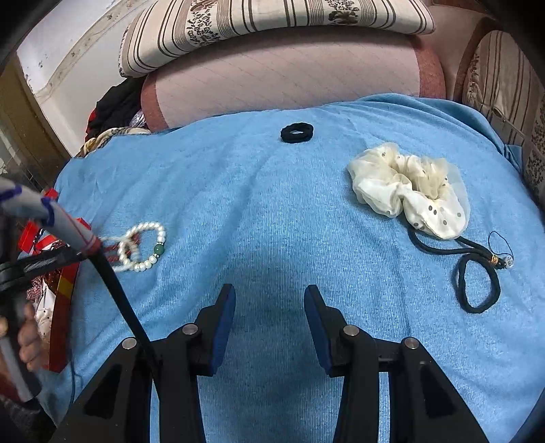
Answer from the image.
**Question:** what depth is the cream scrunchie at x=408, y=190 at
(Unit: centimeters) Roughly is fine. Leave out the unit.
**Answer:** 15

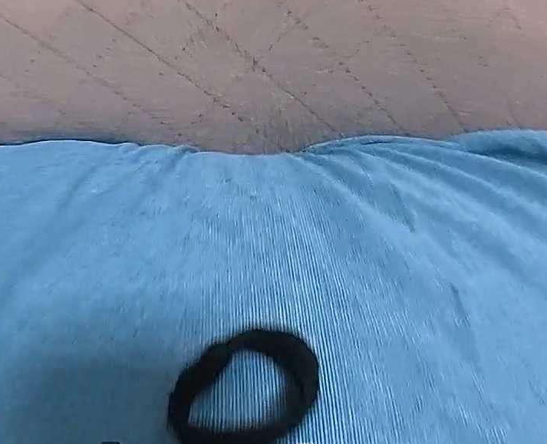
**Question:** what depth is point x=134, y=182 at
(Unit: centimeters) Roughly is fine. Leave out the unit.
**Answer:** 23

